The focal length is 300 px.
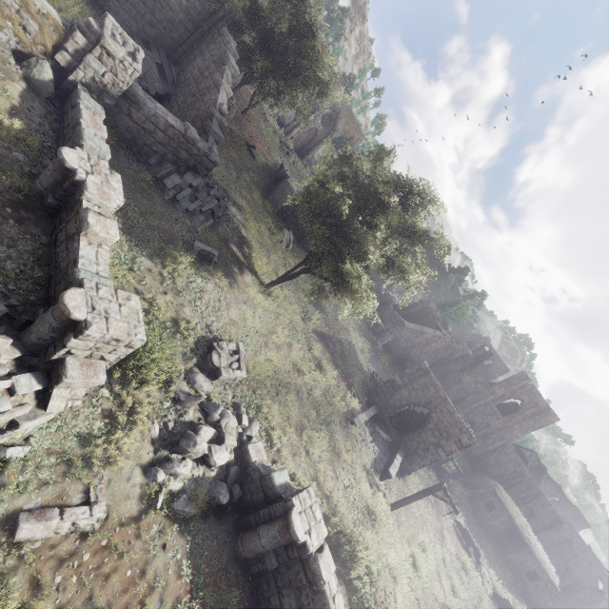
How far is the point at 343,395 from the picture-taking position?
18031mm

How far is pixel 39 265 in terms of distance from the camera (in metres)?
7.47

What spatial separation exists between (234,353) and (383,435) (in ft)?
50.4

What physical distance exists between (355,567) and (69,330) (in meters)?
12.7

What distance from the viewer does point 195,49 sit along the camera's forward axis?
1759 centimetres

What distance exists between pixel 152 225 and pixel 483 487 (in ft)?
116

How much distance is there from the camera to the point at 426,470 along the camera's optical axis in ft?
88.2

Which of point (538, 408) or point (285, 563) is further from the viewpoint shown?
point (538, 408)

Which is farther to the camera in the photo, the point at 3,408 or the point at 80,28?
the point at 80,28

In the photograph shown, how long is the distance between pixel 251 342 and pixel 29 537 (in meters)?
9.05

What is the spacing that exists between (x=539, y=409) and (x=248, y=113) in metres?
45.6

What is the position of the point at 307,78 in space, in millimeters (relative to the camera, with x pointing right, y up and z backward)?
(235, 15969, -21516)

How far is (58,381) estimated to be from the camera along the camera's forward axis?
603 centimetres

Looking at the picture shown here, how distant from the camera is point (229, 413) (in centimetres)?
972

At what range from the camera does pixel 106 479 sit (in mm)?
6480

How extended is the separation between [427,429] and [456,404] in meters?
20.6

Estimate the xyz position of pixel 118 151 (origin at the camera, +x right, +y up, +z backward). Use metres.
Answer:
(-7.33, 6.01, -11.99)

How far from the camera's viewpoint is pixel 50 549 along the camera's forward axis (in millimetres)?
5285

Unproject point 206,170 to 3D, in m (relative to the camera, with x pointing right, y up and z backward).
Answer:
(-4.88, 6.62, -15.08)

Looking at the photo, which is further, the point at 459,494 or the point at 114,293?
the point at 459,494

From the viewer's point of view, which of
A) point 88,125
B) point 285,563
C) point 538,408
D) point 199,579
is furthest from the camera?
point 538,408

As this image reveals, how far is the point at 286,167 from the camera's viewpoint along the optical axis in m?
35.5

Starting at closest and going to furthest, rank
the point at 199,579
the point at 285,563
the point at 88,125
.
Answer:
the point at 199,579, the point at 285,563, the point at 88,125
